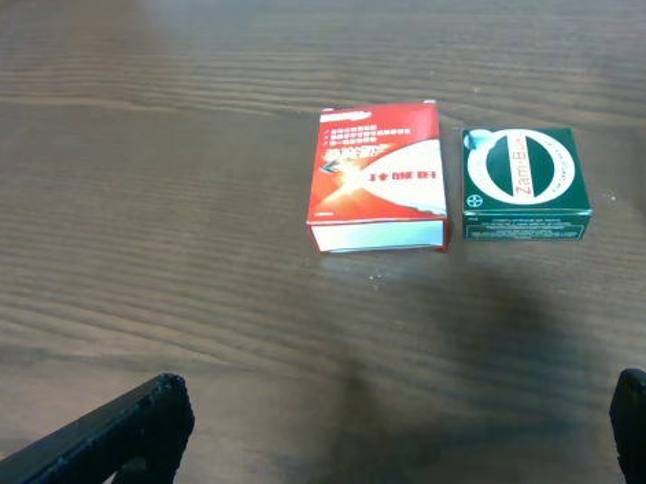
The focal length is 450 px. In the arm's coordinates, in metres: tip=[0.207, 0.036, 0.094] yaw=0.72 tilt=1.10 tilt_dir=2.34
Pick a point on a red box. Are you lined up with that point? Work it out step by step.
Red box: at (379, 209)
Where the gripper would land if lowered vertically: (408, 476)
Error right in the picture ≈ -0.010 m
Error up in the picture ≈ 0.117 m
Picture right, in the arm's axes = (cos(yaw), sin(yaw)) = (cos(0.72), sin(0.72)) = (0.752, 0.659)
Picture up, in the arm's axes = (-sin(yaw), cos(yaw)) = (-0.659, 0.752)
Move = error right × picture right + error up × picture up = -0.010 × (0.752, 0.659) + 0.117 × (-0.659, 0.752) = (-0.085, 0.081) m
Goal = tip + move = (0.207, 0.036) + (-0.085, 0.081) = (0.122, 0.117) m
Length of the move = √((-0.085)² + 0.081²) = 0.117 m
Lined up (within 0.02 m)? 0.117 ≥ 0.02, so no
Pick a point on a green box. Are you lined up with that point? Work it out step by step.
Green box: at (525, 195)
Where the gripper would land if lowered vertically: (408, 476)
Error right in the picture ≈ 0.064 m
Error up in the picture ≈ 0.123 m
Picture right, in the arm's axes = (cos(yaw), sin(yaw)) = (cos(0.72), sin(0.72)) = (0.752, 0.659)
Picture up, in the arm's axes = (-sin(yaw), cos(yaw)) = (-0.659, 0.752)
Move = error right × picture right + error up × picture up = 0.064 × (0.752, 0.659) + 0.123 × (-0.659, 0.752) = (-0.033, 0.135) m
Goal = tip + move = (0.207, 0.036) + (-0.033, 0.135) = (0.174, 0.171) m
Length of the move = √((-0.033)² + 0.135²) = 0.139 m
Lined up (within 0.02 m)? 0.139 ≥ 0.02, so no
